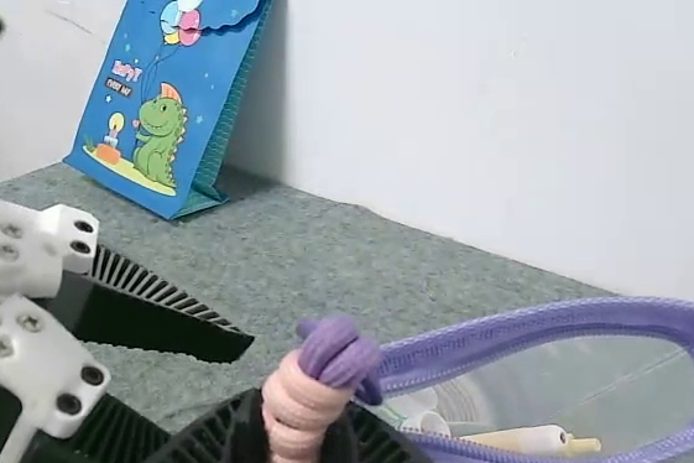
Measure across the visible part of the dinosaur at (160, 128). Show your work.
Physical size ≈ 10.0 cm
Edges: (152, 180), (168, 85)
Size in the image = sqrt((168 - 152)^2 + (180 - 85)^2) = 96 px
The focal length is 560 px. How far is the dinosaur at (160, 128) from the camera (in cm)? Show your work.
Depth = focal length * physical size / size in the image = 560 * 10.0 / 96 = 58.3 cm
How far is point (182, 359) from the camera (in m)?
0.404
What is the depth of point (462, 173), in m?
0.530
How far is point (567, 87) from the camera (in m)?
0.448
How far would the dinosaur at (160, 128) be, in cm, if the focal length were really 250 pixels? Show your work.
Depth = focal length * physical size / size in the image = 250 * 10.0 / 96 = 26.0 cm
